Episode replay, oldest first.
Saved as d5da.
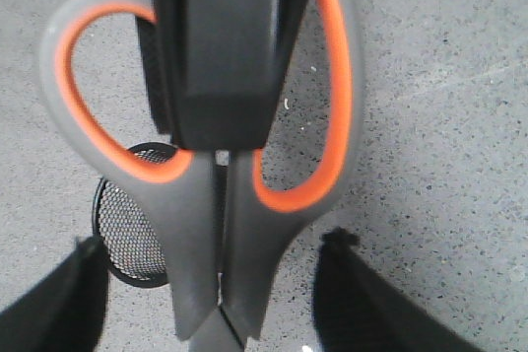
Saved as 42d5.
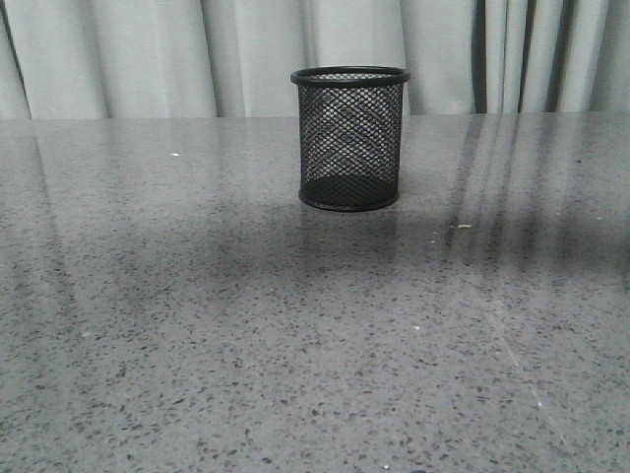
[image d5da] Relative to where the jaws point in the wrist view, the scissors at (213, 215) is 0.9 centimetres up.
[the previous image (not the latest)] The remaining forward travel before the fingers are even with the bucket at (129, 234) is 19.4 centimetres.
